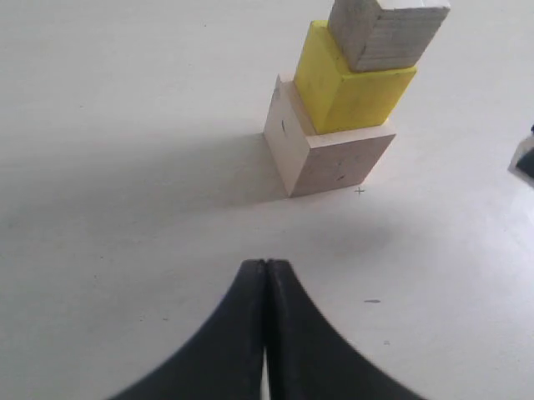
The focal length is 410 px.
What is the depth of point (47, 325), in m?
0.285
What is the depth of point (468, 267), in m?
0.373
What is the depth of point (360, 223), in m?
0.377
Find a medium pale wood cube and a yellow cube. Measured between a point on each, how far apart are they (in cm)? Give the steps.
Medium pale wood cube: at (315, 162), depth ≈ 33.6 cm
Yellow cube: at (344, 99), depth ≈ 29.4 cm
Gap across the image ≈ 4.6 cm
Depth gap = 33.6 - 29.4 = 4.2 cm
Distance = √(gap across the image² + depth gap²) = √(4.6² + 4.2²) = 6.2 cm
